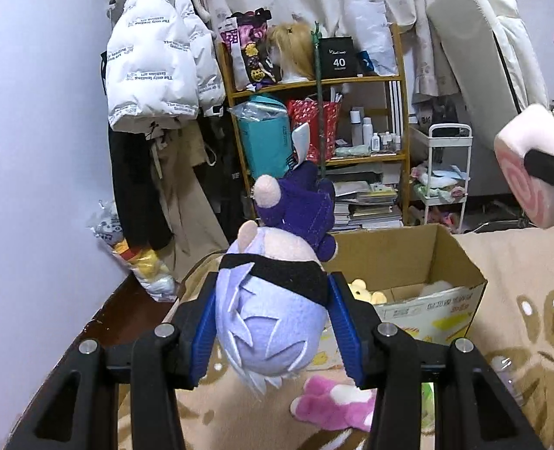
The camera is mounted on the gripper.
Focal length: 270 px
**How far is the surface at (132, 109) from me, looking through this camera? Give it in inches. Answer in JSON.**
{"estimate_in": 22.2}

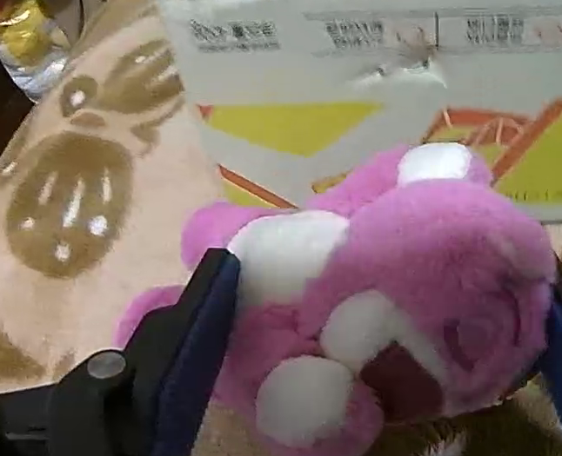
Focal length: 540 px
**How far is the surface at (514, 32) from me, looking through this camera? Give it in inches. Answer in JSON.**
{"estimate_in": 5.0}

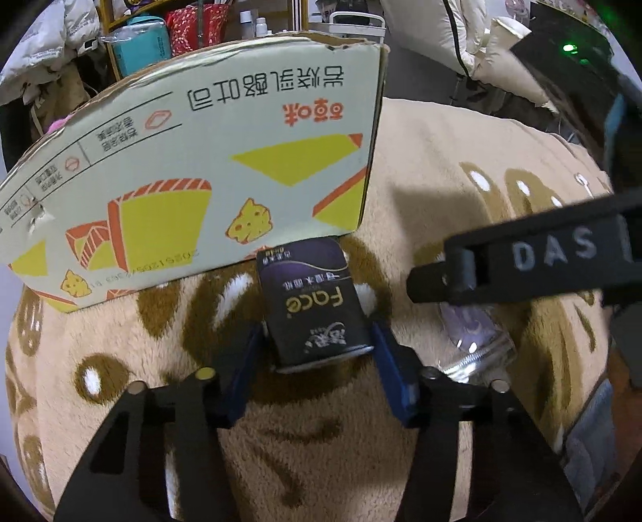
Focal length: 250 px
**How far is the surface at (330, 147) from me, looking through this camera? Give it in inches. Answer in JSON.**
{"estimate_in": 3.9}

